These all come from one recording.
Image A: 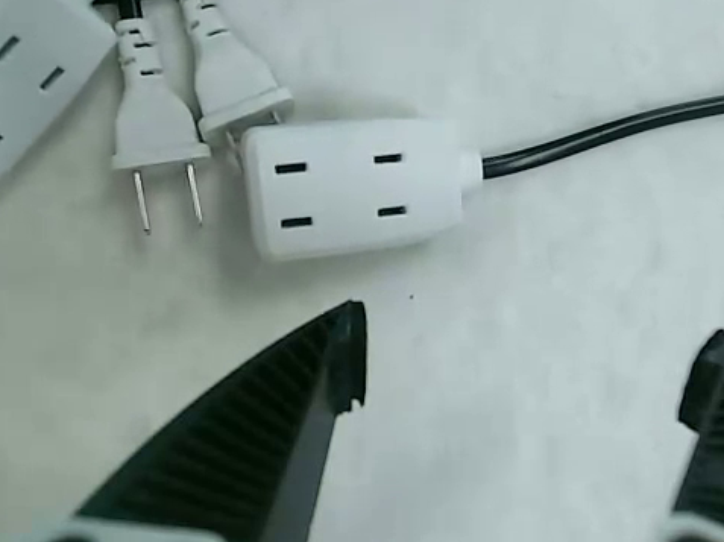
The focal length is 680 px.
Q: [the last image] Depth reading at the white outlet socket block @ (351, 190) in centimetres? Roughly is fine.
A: About 16 centimeters
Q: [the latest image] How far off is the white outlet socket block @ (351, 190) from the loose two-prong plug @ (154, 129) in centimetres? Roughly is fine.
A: About 6 centimeters
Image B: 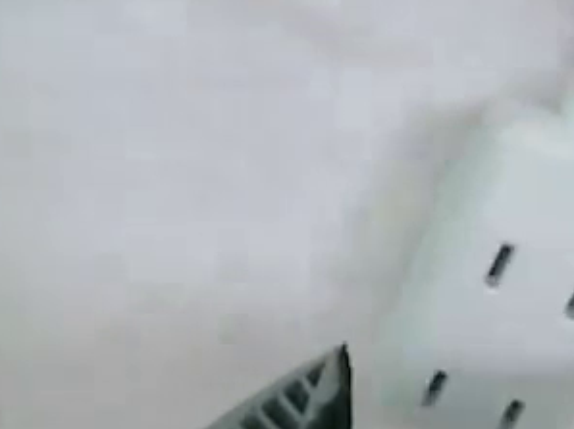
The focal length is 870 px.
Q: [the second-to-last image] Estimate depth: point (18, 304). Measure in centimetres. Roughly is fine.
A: About 19 centimeters
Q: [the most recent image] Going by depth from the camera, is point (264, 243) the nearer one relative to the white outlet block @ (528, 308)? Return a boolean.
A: False
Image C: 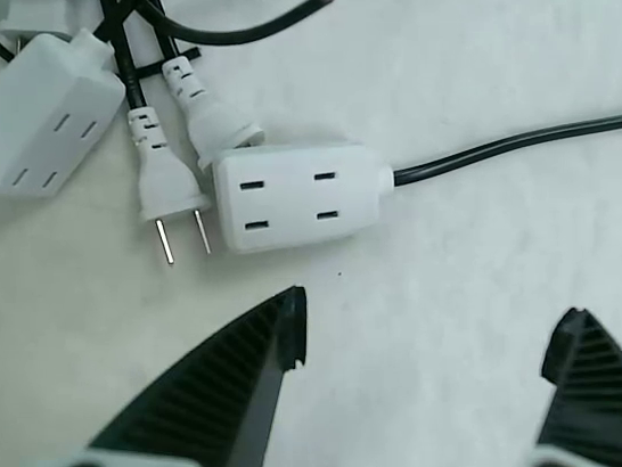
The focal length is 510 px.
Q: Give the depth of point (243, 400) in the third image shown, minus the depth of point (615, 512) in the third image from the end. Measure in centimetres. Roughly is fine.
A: -9 centimeters
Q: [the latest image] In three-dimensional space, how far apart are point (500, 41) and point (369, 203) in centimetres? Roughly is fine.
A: About 8 centimeters
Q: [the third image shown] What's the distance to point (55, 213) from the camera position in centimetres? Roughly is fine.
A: About 19 centimeters
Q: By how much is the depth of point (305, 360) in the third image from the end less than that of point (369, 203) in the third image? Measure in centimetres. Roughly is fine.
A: 5 centimeters
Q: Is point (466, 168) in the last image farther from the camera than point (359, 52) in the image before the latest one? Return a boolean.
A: True
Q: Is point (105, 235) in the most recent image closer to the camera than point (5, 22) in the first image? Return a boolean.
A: False
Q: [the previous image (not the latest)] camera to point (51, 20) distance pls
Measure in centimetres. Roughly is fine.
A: About 13 centimeters
